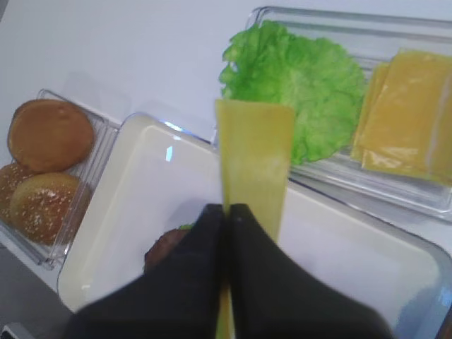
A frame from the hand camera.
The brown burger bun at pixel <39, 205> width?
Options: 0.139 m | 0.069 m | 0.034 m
0.069 m
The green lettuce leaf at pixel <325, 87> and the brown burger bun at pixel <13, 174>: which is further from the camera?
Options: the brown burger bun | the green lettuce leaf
the brown burger bun
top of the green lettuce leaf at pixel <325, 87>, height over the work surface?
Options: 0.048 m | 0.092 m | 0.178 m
0.092 m
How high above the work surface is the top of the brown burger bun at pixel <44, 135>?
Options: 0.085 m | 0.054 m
0.085 m
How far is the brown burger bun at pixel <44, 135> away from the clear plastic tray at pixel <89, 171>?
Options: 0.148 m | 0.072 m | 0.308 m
0.072 m
